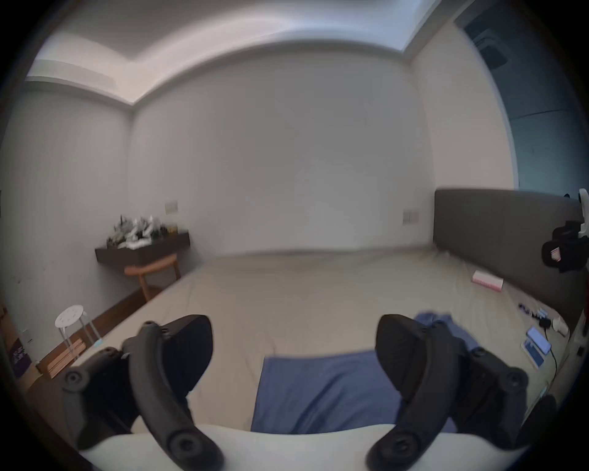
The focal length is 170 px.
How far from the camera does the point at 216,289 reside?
859 millimetres

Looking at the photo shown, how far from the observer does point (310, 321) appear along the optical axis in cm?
59.8

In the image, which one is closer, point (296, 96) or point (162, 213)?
point (296, 96)

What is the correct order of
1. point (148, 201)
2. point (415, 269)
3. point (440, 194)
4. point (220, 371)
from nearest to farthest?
point (220, 371) → point (415, 269) → point (440, 194) → point (148, 201)

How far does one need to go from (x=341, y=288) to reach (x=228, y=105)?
1.654 metres

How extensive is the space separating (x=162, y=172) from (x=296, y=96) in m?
1.447

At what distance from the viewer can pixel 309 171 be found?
1275 millimetres

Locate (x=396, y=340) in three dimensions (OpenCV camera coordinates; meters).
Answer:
(0.053, 0.054, 0.070)

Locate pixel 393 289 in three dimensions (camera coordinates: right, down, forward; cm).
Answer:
(47.6, 26.1, 73.3)

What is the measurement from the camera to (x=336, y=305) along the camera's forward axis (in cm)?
67.9

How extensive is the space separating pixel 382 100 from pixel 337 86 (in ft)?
1.325

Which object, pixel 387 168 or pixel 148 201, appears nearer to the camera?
pixel 387 168

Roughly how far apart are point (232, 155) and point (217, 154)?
13.6 centimetres

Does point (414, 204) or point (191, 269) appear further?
point (191, 269)

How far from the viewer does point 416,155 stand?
3.821ft

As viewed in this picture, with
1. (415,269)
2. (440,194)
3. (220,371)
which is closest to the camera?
(220,371)

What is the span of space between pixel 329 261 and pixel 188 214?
4.234 ft

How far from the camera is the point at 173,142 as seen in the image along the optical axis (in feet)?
4.153

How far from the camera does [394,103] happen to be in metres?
1.074

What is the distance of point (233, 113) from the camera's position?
119.3 centimetres

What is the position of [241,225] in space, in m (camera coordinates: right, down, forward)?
(-0.437, -0.085, 1.398)

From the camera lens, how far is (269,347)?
18.87 inches

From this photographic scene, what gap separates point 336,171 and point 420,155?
812 millimetres
